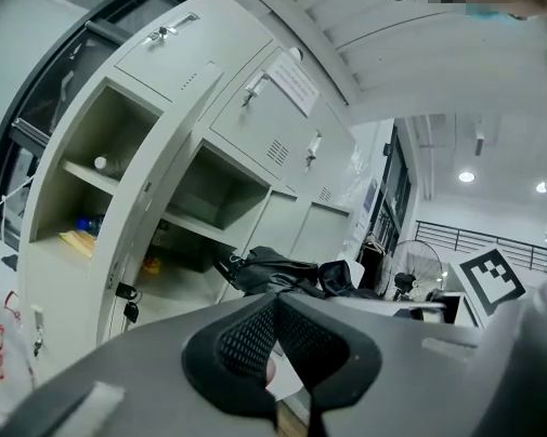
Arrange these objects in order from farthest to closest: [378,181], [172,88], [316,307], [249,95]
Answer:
1. [378,181]
2. [249,95]
3. [172,88]
4. [316,307]

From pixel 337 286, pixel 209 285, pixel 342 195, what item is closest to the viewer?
pixel 337 286

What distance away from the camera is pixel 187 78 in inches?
11.63

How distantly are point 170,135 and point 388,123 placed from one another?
10.369 feet

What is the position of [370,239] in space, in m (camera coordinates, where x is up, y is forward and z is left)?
(-0.286, 2.001, -1.311)

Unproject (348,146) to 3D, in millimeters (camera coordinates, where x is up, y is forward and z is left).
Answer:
(345, 704, -357)

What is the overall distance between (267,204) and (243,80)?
1.221 feet

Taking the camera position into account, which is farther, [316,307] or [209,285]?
[209,285]

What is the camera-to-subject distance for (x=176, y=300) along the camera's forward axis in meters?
0.380

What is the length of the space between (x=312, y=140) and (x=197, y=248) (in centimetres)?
71.4

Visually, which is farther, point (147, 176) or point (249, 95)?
point (249, 95)

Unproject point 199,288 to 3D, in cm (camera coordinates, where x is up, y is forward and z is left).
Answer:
(-24.2, 51.2, 25.4)

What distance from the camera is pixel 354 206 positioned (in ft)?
3.157

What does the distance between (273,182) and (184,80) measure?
0.367 m

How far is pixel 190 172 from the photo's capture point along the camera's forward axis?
69.5 cm

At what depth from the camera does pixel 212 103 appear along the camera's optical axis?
346 millimetres

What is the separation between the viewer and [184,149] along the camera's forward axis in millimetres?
337

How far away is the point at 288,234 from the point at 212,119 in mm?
354

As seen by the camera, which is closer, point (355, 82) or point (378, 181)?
point (355, 82)

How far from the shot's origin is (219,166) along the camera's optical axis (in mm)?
648

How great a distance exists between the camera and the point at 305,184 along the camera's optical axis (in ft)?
1.909

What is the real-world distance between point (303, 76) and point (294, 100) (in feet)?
0.422

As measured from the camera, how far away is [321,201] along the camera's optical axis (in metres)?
0.413
